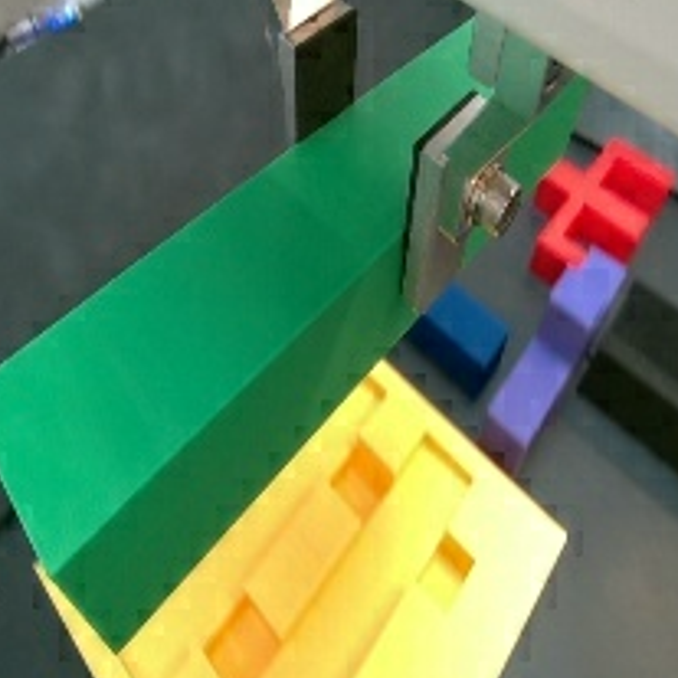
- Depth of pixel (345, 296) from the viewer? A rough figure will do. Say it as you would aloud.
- one hundred twenty-nine millimetres
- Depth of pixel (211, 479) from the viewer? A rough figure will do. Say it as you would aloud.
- one hundred seventeen millimetres
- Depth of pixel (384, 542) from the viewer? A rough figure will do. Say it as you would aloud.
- three hundred twenty-four millimetres
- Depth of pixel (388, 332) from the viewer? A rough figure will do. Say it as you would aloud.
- one hundred fifty-seven millimetres
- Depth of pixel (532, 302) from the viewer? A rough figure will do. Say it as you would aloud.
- four hundred sixty-seven millimetres
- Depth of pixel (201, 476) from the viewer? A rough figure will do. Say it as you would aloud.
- one hundred thirteen millimetres
